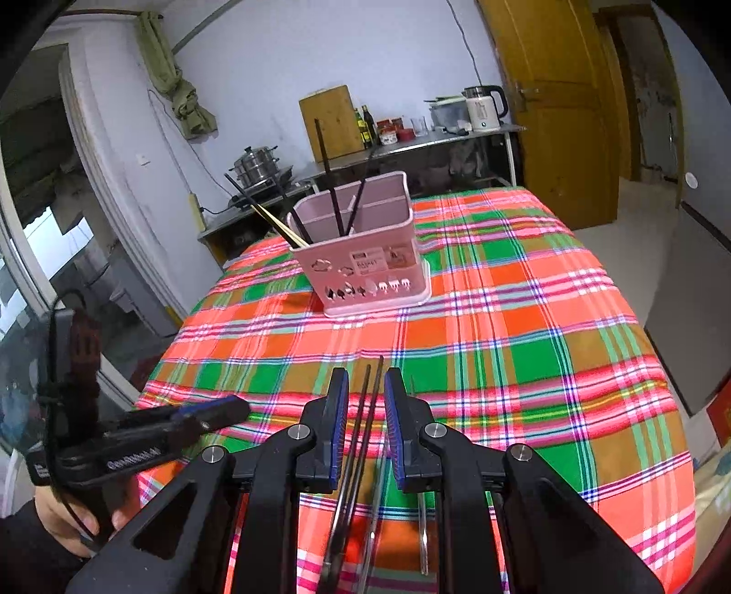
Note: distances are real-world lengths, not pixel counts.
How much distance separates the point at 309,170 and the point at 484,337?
1.45 metres

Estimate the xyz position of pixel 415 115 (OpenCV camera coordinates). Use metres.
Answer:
(0.314, -1.163, 1.406)

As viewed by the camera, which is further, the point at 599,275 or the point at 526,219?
the point at 526,219

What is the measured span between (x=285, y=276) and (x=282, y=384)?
0.807 ft

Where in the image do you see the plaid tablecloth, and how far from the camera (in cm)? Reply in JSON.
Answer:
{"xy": [525, 319], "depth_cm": 26.4}

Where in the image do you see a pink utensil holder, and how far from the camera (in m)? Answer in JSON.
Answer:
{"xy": [365, 255], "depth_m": 0.312}

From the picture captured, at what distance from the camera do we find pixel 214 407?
0.17 m

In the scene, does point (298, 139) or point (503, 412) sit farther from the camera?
point (298, 139)

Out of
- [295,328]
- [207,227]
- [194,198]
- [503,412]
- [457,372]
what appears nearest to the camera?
[503,412]

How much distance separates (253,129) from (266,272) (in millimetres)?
1509

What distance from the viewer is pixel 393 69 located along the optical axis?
121.9cm

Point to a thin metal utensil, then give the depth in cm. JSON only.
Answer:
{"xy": [422, 525], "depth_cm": 15.7}

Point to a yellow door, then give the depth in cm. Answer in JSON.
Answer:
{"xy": [561, 114], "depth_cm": 98.5}

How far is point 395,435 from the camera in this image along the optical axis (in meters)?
0.08

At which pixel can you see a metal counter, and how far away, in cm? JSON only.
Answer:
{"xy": [411, 145], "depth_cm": 117.7}

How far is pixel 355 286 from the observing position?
1.145ft

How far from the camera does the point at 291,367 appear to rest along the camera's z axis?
33.1 centimetres

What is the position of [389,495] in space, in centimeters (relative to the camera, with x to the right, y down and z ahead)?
(2.0, 14.9, 18.6)

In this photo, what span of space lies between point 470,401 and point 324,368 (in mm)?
164

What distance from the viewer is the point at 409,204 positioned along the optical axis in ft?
0.97

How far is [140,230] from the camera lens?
1052 mm

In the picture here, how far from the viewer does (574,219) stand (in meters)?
1.39
